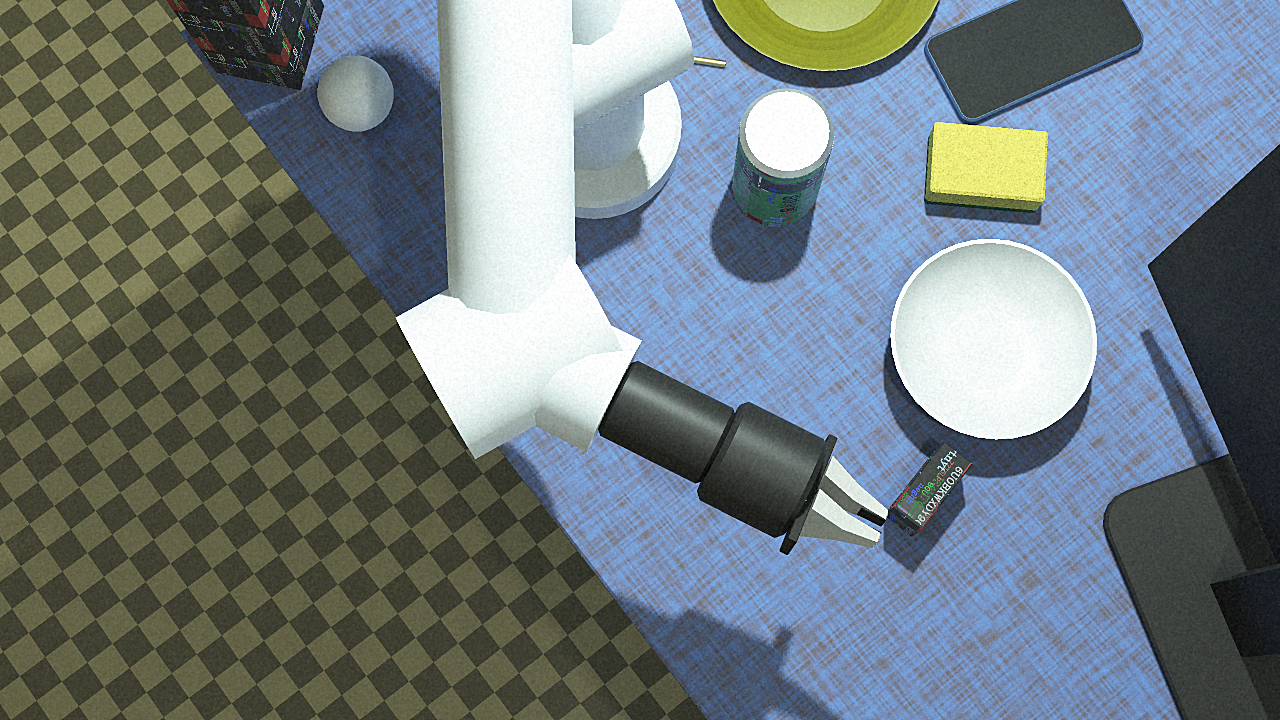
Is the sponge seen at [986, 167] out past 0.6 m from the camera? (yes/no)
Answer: yes
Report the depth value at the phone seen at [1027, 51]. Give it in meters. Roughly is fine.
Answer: approx. 1.3 m
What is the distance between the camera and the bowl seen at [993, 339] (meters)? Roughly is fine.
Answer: approx. 1.2 m
